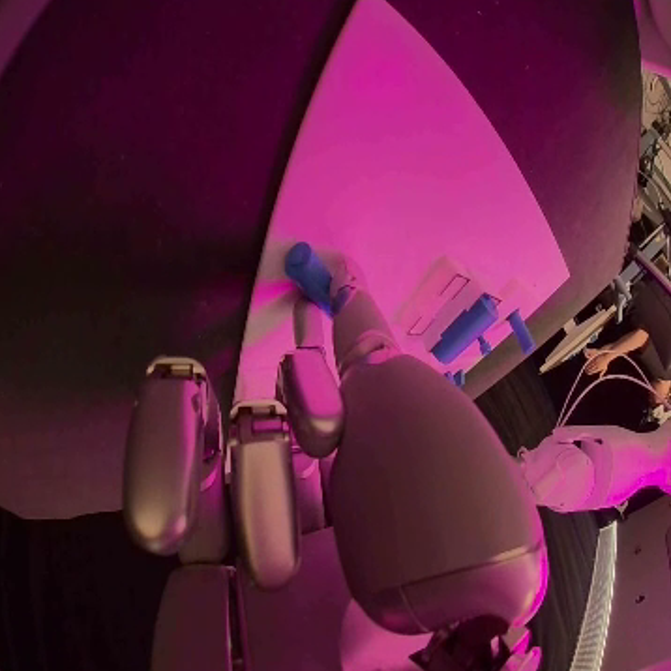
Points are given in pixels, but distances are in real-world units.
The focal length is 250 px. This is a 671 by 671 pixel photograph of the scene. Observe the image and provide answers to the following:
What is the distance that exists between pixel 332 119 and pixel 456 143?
0.059 metres

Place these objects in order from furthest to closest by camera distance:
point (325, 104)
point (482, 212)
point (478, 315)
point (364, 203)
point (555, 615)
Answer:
1. point (555, 615)
2. point (478, 315)
3. point (482, 212)
4. point (364, 203)
5. point (325, 104)

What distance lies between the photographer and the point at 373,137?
87 mm

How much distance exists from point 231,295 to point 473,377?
498mm

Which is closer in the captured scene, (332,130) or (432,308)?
(332,130)

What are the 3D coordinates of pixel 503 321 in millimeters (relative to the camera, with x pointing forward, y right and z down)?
(260, 200, -18)

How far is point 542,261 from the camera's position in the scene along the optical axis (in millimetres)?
202

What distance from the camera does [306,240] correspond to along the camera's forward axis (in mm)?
111

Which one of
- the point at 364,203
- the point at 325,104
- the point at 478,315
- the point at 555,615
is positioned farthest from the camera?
the point at 555,615

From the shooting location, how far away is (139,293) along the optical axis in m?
0.097

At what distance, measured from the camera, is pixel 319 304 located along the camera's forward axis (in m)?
0.126

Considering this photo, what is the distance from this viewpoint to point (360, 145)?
0.087 m

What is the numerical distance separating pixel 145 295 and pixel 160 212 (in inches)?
1.42

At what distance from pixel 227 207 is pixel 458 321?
0.546 ft

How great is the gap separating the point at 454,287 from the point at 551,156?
0.102 meters

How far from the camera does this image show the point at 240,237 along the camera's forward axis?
102 millimetres

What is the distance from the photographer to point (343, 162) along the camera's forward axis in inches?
3.56

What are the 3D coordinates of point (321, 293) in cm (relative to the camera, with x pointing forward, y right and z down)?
(12.1, -0.7, -1.6)

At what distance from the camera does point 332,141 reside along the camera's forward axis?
83 mm

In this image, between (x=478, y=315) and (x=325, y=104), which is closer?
(x=325, y=104)

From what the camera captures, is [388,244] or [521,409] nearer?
[388,244]

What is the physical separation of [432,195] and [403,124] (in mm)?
38

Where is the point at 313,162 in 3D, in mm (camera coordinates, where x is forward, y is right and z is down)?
(87, -9, -51)
